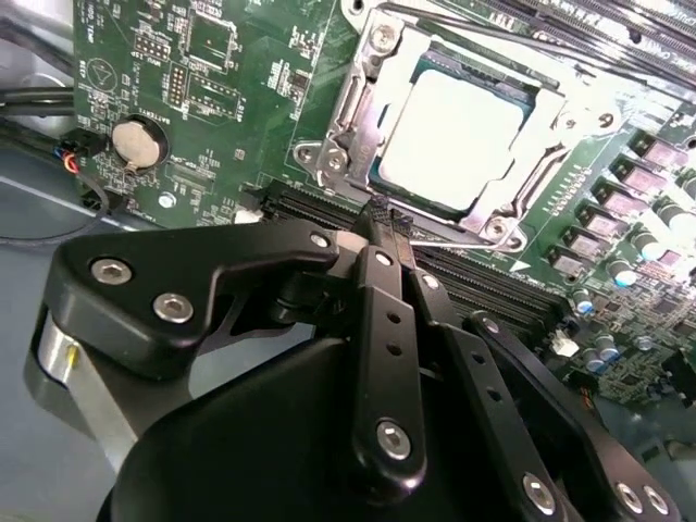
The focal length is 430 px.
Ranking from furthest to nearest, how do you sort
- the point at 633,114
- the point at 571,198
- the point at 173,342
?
the point at 571,198, the point at 633,114, the point at 173,342

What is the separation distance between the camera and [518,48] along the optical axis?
0.138 meters

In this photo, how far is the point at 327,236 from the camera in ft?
0.381

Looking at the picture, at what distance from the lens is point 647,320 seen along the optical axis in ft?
0.632

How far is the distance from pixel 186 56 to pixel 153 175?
0.182 feet

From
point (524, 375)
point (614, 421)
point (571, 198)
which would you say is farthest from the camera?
point (614, 421)

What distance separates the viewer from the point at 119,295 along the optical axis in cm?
6.8

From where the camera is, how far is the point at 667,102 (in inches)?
5.59

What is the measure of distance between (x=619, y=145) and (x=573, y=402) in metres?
0.102

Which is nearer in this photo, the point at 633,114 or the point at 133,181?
the point at 633,114

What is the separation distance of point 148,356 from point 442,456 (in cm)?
5.1

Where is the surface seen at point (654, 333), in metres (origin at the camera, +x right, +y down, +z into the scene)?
(0.141, 0.034, 0.196)

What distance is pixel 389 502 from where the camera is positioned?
0.060 meters

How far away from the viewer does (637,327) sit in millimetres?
196

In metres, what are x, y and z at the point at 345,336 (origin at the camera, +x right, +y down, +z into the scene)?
(0.000, 0.017, 0.093)

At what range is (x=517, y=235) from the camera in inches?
7.00

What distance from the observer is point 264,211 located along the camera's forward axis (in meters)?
0.177

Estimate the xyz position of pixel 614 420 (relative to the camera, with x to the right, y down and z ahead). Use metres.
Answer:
(0.137, 0.082, 0.218)

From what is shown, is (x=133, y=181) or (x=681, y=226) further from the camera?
(x=133, y=181)

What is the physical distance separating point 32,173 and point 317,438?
209mm

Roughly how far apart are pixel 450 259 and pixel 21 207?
18.8cm

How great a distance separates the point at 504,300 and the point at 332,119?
0.111 m
